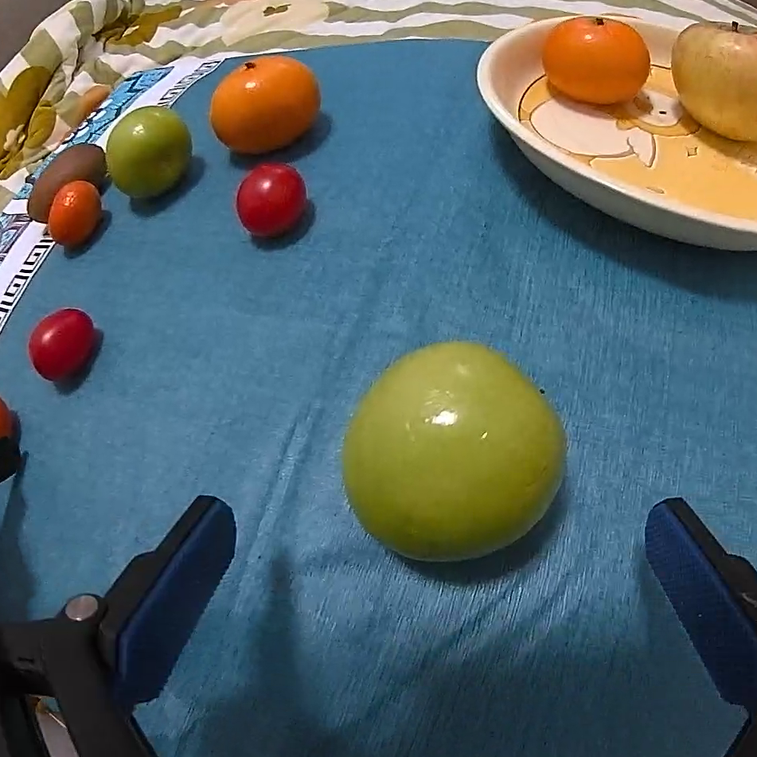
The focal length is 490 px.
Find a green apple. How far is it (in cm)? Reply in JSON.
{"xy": [451, 443], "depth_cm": 9.9}
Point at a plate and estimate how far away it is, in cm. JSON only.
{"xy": [641, 163], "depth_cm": 19.9}
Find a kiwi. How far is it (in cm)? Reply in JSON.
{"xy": [84, 159], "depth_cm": 22.7}
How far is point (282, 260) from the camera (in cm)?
19.5
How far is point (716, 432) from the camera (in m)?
0.141
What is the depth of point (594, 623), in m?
0.118
